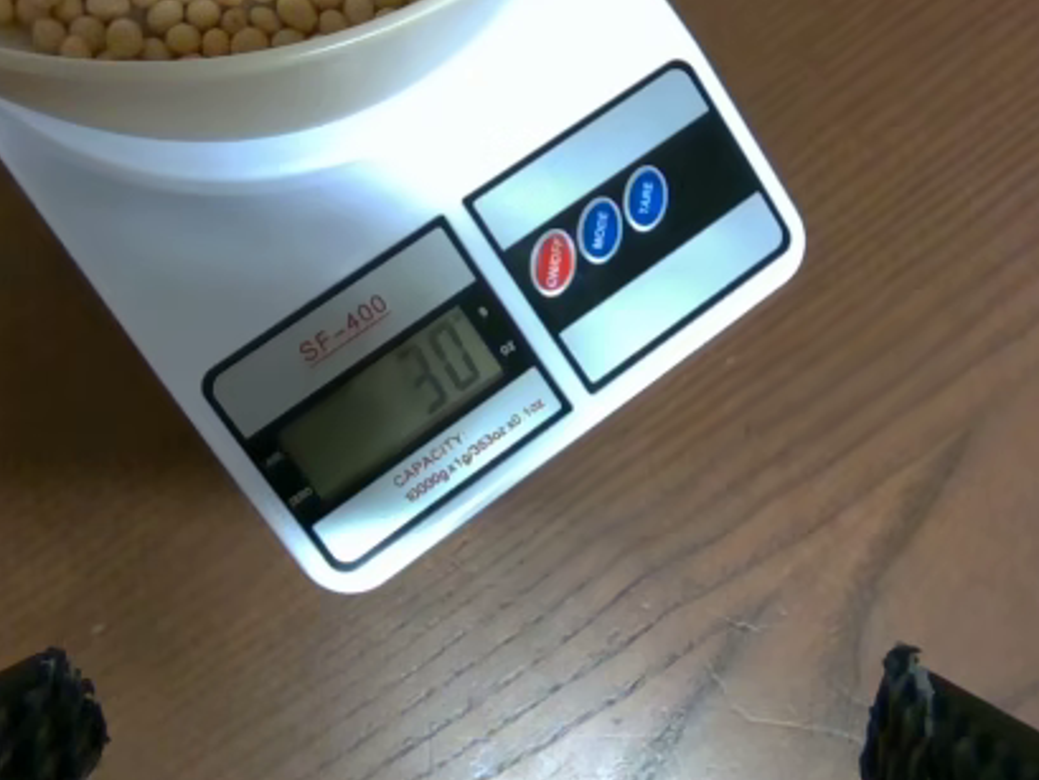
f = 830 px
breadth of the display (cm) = 2.0
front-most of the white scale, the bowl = bowl
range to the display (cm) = 19.2
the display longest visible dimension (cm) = 5.1
